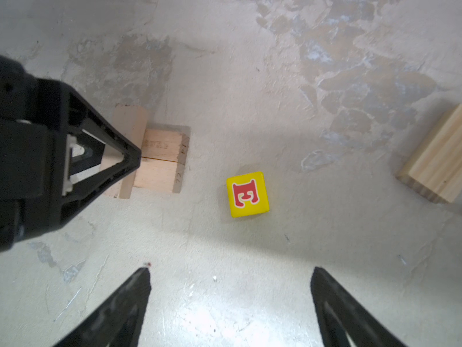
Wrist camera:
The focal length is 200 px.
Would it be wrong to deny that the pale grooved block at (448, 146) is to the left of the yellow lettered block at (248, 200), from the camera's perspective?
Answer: No.
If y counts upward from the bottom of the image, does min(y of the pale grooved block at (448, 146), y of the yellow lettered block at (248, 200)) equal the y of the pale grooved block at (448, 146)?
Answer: No.
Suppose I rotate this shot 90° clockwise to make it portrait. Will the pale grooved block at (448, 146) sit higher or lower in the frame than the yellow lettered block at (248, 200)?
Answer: Lower.
